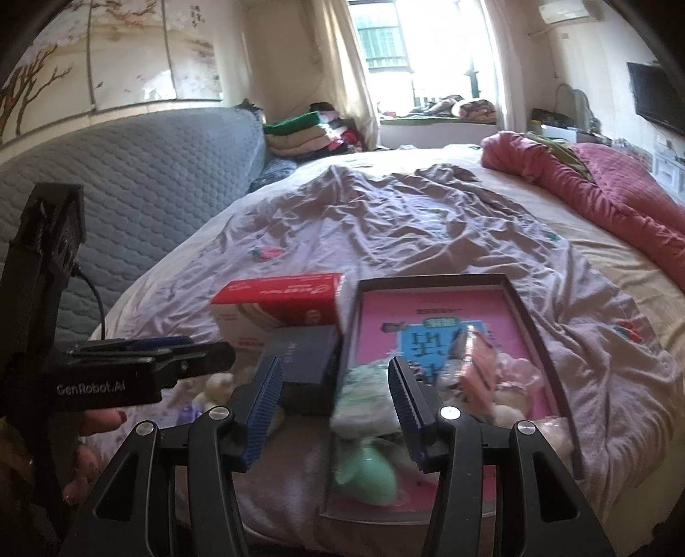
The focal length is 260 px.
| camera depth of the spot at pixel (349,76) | 193.9 centimeters. |
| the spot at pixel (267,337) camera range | 31.8 centimeters. |
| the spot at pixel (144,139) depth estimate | 64.8 centimeters. |
